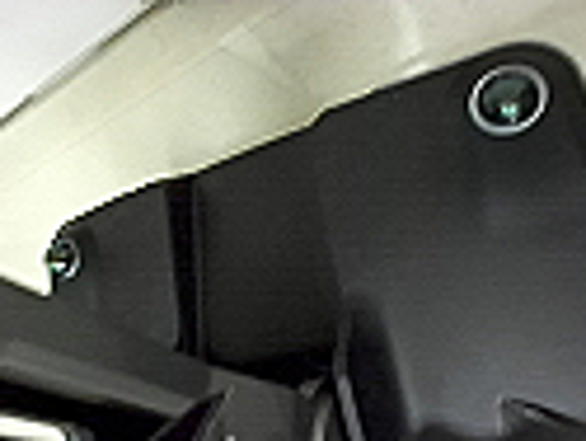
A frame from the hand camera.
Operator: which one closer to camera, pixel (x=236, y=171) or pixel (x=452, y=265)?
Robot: pixel (x=452, y=265)
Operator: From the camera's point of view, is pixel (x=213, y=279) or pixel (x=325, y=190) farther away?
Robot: pixel (x=213, y=279)
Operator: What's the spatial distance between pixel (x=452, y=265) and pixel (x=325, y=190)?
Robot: 0.128 metres
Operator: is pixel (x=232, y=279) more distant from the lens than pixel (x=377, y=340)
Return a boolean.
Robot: true
